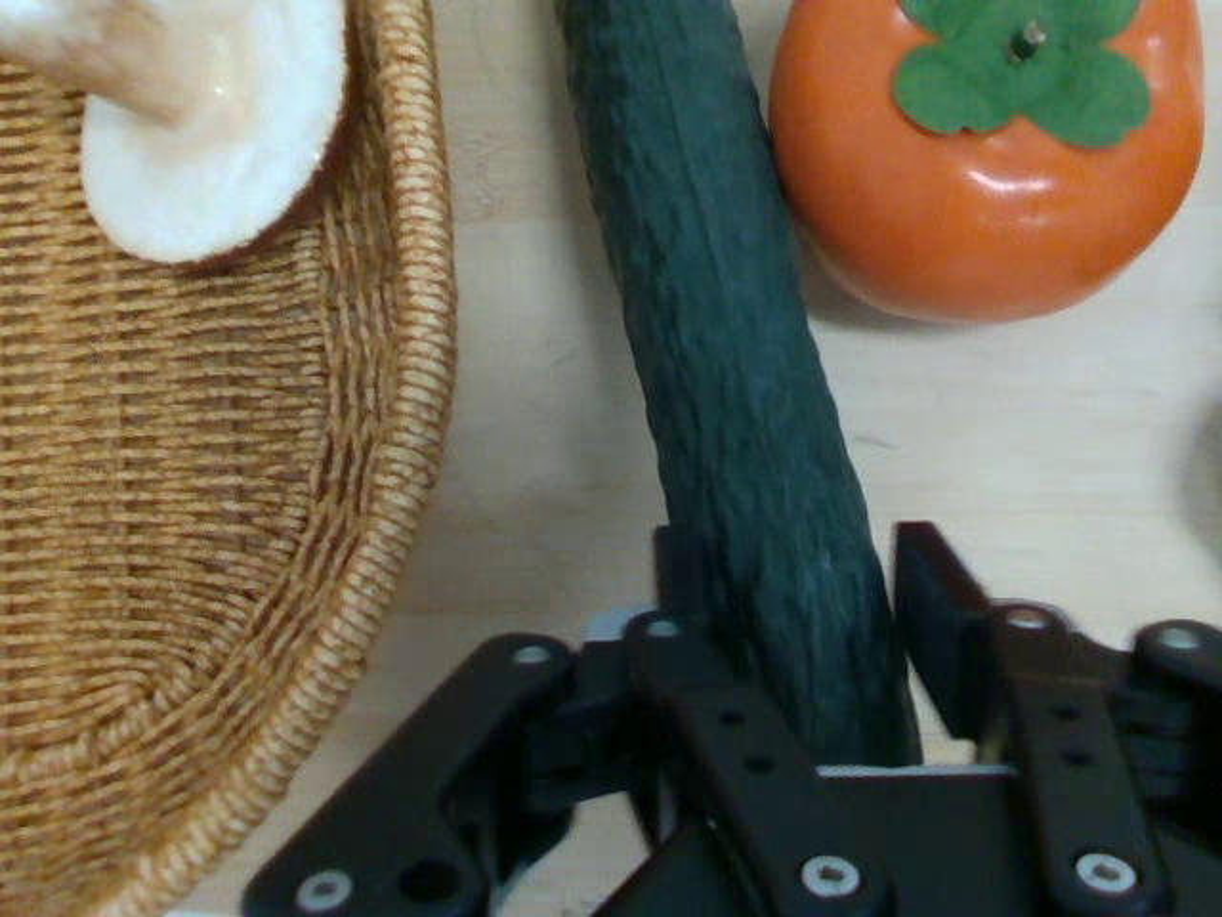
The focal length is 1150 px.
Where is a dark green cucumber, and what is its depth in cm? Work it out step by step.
Pixel: (753, 457)
Opposite edges: (648, 403), (818, 359)
Size in pixels = sqrt((818 - 648)^2 + (403 - 359)^2) = 176 px
True size: about 3.0 cm
Depth = focal length * true size / size in pixels = 1150 * 3.0 / 176 = 19.6 cm
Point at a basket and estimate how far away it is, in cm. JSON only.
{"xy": [222, 438], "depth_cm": 26.7}
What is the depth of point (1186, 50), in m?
0.21
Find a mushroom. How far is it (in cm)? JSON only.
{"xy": [218, 96], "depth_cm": 24.0}
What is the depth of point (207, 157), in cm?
24.2
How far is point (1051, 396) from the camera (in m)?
0.25
